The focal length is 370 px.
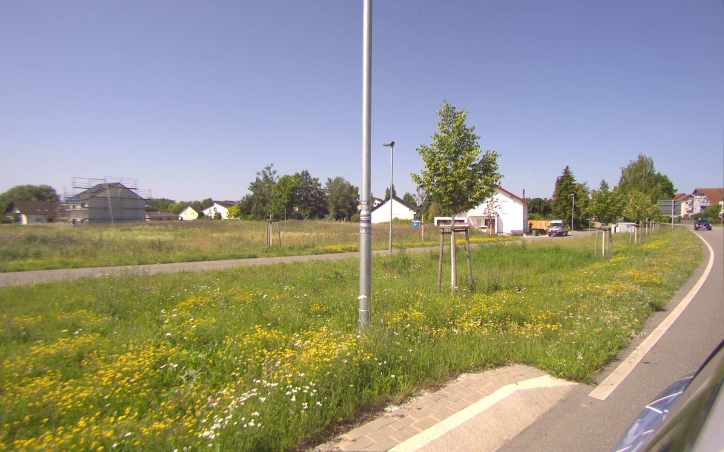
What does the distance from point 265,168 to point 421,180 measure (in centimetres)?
1342

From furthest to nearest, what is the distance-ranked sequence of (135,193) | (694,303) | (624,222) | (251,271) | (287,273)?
(135,193)
(624,222)
(251,271)
(287,273)
(694,303)

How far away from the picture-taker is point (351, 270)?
37.4 ft

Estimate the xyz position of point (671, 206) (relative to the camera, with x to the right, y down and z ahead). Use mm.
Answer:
(50767, -2312, 60567)

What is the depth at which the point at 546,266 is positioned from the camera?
15911 millimetres

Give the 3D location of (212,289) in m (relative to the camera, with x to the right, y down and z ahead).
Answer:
(-3.36, 1.50, 8.67)

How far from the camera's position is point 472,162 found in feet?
31.6

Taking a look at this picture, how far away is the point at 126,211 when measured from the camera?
253 ft

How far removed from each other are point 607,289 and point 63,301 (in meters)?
10.4

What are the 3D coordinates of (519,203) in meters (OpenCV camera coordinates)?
(27.46, -2.88, 63.46)

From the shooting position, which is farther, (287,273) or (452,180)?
(287,273)

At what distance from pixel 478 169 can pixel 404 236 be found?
2141cm

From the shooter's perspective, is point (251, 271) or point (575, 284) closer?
point (575, 284)

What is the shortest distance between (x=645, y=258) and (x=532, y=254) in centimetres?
641

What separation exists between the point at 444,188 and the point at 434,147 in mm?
971

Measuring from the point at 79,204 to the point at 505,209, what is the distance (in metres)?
77.2

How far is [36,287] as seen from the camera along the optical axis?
26.1 ft

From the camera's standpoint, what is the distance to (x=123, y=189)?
251 feet

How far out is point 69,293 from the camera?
282 inches

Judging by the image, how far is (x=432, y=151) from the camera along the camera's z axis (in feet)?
29.1

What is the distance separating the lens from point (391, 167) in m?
17.0

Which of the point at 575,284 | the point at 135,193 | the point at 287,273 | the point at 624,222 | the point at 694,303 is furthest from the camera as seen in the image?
the point at 135,193

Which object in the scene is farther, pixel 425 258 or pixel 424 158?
pixel 425 258
